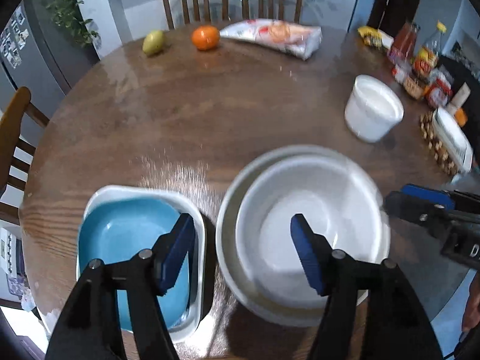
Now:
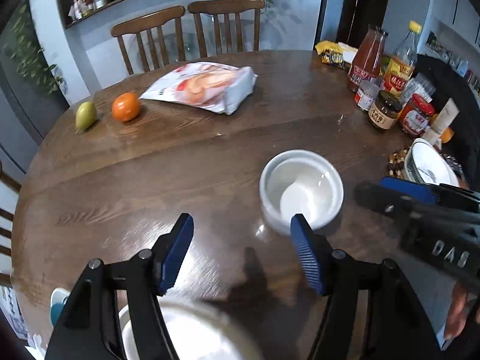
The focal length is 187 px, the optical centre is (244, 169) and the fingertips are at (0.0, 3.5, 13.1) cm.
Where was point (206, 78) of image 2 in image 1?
[286, 27]
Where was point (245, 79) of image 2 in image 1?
[318, 35]
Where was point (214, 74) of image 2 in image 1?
[292, 26]
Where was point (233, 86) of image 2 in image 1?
[311, 36]
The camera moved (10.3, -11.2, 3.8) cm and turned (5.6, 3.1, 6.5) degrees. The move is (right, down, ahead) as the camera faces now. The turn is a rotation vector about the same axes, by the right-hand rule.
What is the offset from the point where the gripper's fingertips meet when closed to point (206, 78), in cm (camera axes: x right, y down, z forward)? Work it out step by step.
Match in image 1: (286, 27)
Lens distortion: too large to triangulate
Depth: about 29.0 cm
Right of the camera: about -6.6 cm
Down from the camera: about -15.8 cm
Offset = (right, down, depth) - fingertips = (-6.6, -15.8, 29.0) - (0.0, 3.5, 13.1) = (-6.6, -19.3, 15.9) cm
Would the fingertips close on that exact spot? no
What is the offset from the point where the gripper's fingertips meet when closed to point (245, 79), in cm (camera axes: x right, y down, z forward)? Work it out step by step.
Match in image 1: (318, 35)
Lens distortion: too large to triangulate
Depth: about 29.1 cm
Right of the camera: about 0.2 cm
Down from the camera: about -15.4 cm
Offset = (right, down, depth) - fingertips = (0.2, -15.4, 29.1) - (0.0, 3.5, 13.1) = (0.2, -18.9, 16.0) cm
Would the fingertips close on that exact spot? no
